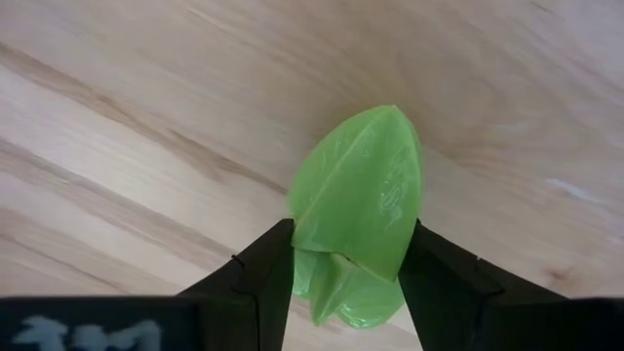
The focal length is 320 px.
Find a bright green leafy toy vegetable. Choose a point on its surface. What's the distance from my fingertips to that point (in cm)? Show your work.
Where the fingertips would meet: at (343, 231), depth ≈ 10.9 cm
Bright green leafy toy vegetable: at (354, 195), depth ≈ 8.7 cm
Forward = object depth - fingertip depth = 8.7 - 10.9 = -2.2 cm
Right of the fingertips ≈ 0.1 cm
Down from the fingertips ≈ -1.3 cm
Total distance = √(forward² + right² + down²) = √((-2.2)² + 0.1² + (-1.3)²) = 2.6 cm
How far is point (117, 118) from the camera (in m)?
0.128
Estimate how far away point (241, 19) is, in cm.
10.5
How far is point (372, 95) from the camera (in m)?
0.113
